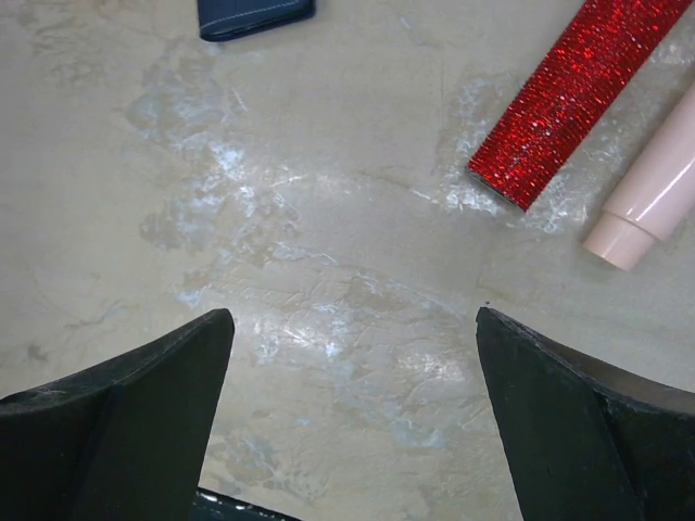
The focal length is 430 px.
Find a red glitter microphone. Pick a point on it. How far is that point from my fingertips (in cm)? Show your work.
Where the fingertips would meet: at (352, 318), depth ≈ 14.9 cm
Red glitter microphone: at (611, 35), depth ≈ 18.5 cm
Forward = object depth − fingertip depth = 18.5 − 14.9 = 3.6 cm
Right of the fingertips ≈ 11.4 cm
Down from the fingertips ≈ -12.0 cm
Total distance = √(forward² + right² + down²) = √(3.6² + 11.4² + (-12.0)²) = 16.9 cm
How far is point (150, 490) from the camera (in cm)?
9.1
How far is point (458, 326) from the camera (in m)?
0.249
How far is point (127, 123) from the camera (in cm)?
30.5
